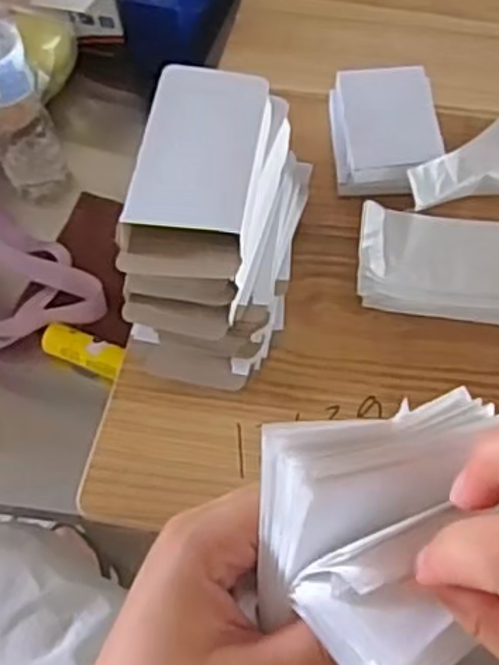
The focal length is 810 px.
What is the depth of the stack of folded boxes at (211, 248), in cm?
66.1
